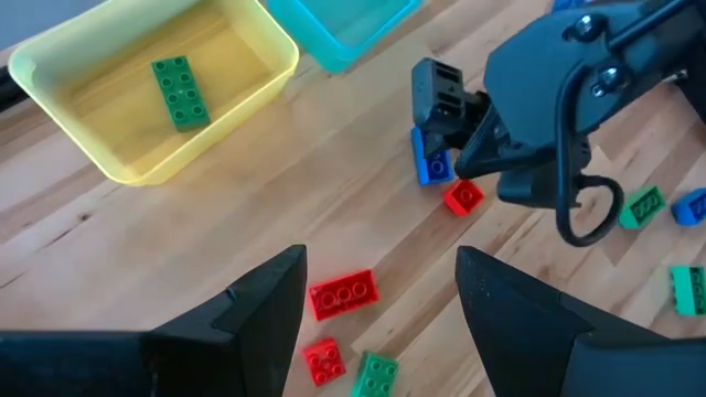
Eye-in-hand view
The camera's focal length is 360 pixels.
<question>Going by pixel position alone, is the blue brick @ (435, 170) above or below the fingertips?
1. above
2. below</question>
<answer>1</answer>
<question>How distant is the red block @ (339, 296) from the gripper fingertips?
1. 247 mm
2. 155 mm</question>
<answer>1</answer>
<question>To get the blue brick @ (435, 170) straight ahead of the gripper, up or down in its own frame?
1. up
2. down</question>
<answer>2</answer>
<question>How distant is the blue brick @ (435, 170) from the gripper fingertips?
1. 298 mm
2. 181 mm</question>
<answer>1</answer>
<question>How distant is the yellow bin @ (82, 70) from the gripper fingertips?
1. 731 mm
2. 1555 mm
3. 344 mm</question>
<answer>3</answer>
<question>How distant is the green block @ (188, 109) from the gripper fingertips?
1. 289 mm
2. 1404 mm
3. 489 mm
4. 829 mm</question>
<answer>1</answer>
